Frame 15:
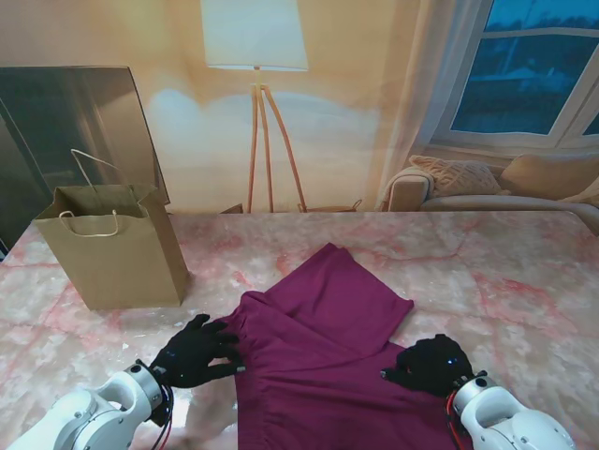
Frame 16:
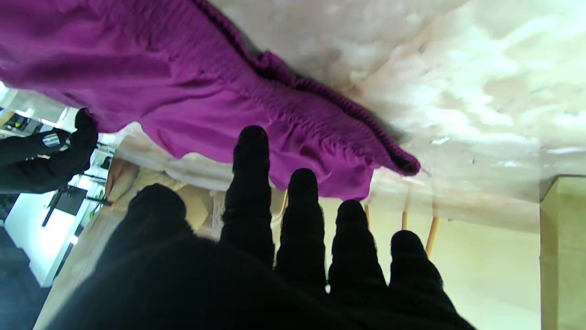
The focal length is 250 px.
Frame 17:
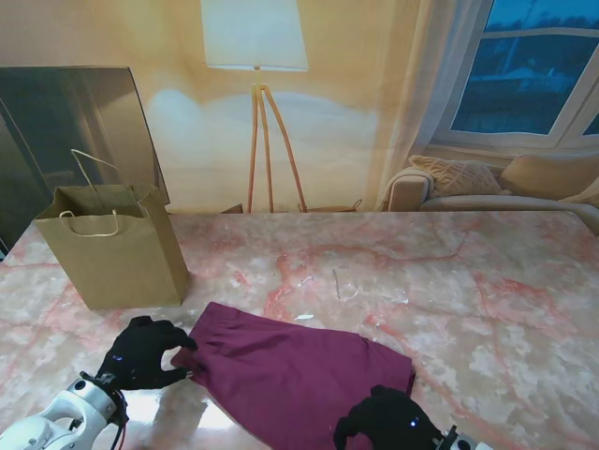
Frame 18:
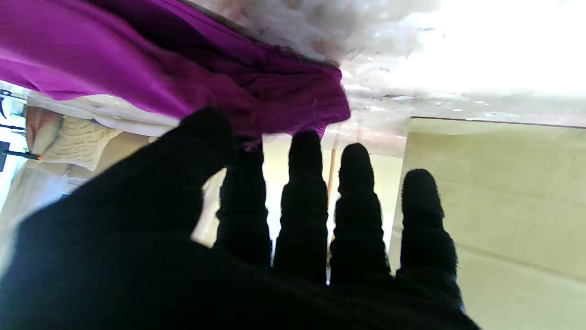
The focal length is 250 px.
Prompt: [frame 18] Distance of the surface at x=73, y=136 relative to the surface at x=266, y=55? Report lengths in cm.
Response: Taking depth into account, the surface at x=266, y=55 and the surface at x=73, y=136 are 114.8 cm apart.

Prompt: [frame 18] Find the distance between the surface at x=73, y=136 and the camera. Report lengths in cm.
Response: The camera sees the surface at x=73, y=136 at a depth of 93.3 cm.

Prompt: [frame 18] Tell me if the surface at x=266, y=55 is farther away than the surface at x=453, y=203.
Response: no

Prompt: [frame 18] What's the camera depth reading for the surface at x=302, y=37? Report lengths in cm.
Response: The surface at x=302, y=37 lies at roughly 12.6 cm from the camera.

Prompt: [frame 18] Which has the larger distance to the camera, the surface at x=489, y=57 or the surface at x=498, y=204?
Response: Of the surface at x=489, y=57 and the surface at x=498, y=204, the one farther from the camera is the surface at x=498, y=204.

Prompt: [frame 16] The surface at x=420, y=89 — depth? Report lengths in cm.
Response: The surface at x=420, y=89 has a depth from the camera of 13.5 cm.

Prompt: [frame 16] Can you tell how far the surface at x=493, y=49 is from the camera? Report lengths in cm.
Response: By my estimate, the surface at x=493, y=49 is 9.9 cm from the camera.

